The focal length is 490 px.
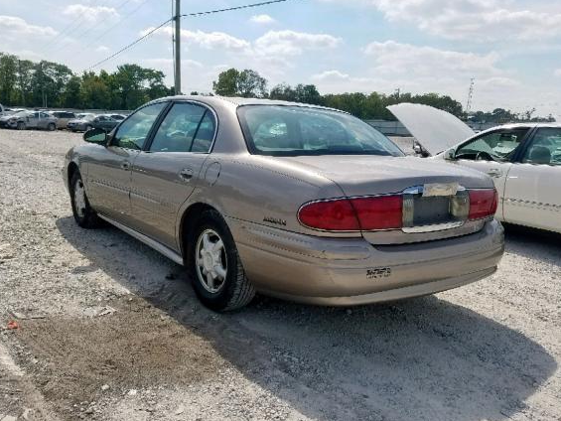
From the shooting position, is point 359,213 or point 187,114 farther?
point 187,114

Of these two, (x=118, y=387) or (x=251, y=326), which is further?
(x=251, y=326)

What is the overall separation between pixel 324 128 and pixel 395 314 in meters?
1.48

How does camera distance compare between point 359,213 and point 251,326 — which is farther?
point 251,326

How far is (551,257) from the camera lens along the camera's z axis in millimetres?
5306

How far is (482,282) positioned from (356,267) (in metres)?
2.25

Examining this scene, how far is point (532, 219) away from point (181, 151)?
407 centimetres

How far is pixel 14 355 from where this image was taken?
8.99 feet

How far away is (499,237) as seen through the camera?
3.28m

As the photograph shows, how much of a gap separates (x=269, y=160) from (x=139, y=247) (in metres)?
2.36

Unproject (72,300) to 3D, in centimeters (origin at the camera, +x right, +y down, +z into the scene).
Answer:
(-150, 65, 354)

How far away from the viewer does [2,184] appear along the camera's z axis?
831cm

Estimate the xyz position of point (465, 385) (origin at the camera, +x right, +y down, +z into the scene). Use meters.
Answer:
(1.01, 0.95, 2.65)

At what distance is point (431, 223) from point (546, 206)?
3158 mm

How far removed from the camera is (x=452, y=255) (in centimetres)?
292

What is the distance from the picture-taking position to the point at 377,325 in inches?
131

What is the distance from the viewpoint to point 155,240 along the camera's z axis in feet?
13.3

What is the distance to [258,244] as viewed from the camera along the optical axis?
2879mm

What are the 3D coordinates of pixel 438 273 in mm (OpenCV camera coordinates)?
(937, 374, 2877)

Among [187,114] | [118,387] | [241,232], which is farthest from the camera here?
[187,114]

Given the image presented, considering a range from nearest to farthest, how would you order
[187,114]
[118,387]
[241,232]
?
1. [118,387]
2. [241,232]
3. [187,114]

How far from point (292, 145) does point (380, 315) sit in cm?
137

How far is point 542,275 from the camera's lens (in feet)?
15.3
